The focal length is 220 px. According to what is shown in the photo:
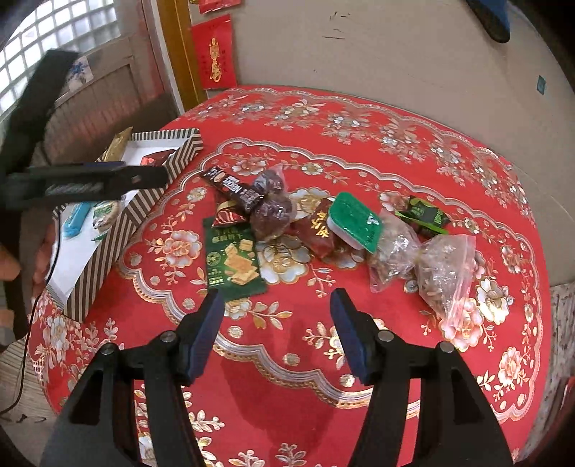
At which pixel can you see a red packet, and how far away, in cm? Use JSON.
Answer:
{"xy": [318, 230], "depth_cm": 19.5}

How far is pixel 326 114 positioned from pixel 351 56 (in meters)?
0.205

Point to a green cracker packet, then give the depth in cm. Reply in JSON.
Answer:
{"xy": [234, 260], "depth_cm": 19.9}

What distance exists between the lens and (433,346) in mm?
141

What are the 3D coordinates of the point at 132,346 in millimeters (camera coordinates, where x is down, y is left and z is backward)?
(107, 138, -161)

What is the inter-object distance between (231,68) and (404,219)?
0.637m

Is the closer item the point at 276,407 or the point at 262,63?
the point at 276,407

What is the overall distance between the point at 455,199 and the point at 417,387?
25.2 cm

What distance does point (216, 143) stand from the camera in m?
0.345

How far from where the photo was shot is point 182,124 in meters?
0.422

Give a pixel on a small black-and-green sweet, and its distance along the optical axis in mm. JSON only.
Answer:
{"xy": [426, 216], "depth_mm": 190}

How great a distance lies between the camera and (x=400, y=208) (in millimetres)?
233

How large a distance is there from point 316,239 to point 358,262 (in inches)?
1.89

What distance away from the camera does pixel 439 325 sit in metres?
0.150

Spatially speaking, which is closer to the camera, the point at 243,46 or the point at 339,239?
the point at 339,239

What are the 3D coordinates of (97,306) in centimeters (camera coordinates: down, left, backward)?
(8.2, 20.5, -18.4)

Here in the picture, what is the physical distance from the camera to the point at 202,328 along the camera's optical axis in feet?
0.272

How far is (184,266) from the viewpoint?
0.688 feet

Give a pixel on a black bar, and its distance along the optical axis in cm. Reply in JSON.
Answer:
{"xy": [234, 187], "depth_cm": 22.7}

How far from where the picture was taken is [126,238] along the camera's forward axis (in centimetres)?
22.9

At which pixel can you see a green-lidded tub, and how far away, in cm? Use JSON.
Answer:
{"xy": [354, 221], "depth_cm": 17.8}

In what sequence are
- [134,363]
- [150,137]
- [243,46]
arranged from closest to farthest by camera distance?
[134,363] → [150,137] → [243,46]
